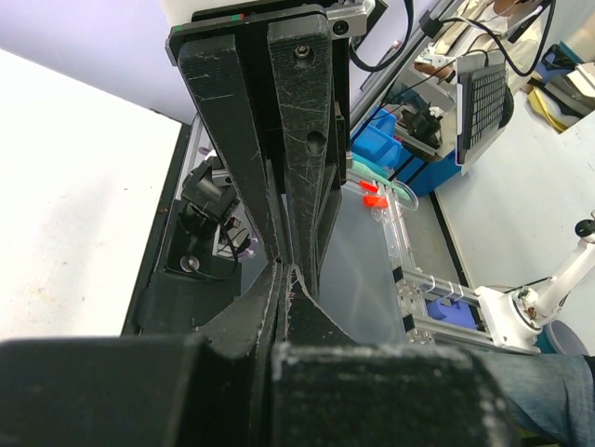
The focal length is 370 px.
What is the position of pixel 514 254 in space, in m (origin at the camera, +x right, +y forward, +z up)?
(1.367, 2.261, -0.167)

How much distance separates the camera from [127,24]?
2.119 ft

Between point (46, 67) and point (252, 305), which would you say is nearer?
point (252, 305)

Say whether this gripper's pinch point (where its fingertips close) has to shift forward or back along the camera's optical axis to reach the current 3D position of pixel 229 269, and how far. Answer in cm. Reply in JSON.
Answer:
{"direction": "forward", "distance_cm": 46.4}

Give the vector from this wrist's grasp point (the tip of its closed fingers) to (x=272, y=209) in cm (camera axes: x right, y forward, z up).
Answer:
(-0.5, 0.5, 2.5)

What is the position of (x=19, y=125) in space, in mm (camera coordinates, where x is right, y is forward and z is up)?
(-432, 564, 160)

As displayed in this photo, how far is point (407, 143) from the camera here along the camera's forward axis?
1428mm

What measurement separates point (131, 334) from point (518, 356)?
2.838ft

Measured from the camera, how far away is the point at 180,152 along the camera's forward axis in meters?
0.71

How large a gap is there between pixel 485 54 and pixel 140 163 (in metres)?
0.65

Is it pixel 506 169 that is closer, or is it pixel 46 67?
pixel 46 67

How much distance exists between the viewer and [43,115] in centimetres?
59.5

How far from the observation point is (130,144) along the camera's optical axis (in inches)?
25.88

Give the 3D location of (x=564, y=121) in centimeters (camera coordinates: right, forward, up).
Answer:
(165.3, 221.7, 65.1)

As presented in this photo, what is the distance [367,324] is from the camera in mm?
717

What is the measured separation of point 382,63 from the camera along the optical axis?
0.65 m

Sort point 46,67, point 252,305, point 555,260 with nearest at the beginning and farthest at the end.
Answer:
point 252,305, point 46,67, point 555,260

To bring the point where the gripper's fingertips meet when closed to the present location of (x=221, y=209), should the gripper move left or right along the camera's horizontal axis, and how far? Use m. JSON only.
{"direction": "left", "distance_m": 0.100}

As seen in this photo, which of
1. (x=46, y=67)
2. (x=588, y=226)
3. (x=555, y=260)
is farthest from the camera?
(x=555, y=260)

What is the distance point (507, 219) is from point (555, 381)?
175.2 cm

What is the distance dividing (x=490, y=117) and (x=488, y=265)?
1.98 meters

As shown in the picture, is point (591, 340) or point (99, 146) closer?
point (99, 146)

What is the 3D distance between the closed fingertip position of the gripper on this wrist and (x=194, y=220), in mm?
458

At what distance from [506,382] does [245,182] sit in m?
0.93

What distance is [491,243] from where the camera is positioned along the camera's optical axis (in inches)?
95.36

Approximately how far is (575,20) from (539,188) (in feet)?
3.85

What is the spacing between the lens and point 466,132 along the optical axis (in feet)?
1.94
